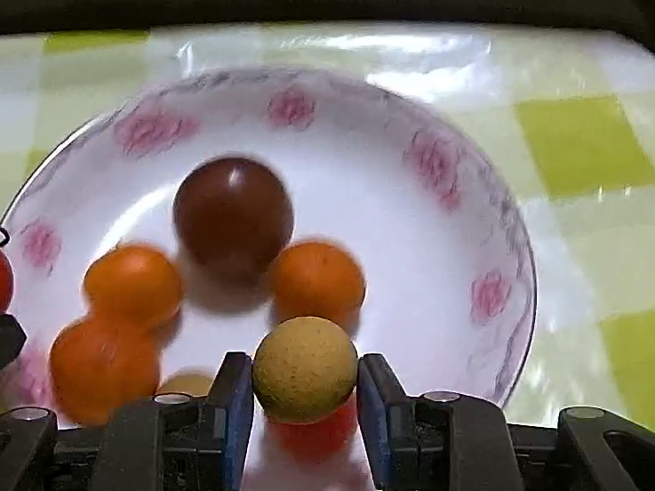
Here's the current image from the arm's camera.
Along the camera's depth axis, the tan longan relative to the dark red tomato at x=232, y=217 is closer.
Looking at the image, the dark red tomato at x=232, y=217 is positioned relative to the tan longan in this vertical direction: up.
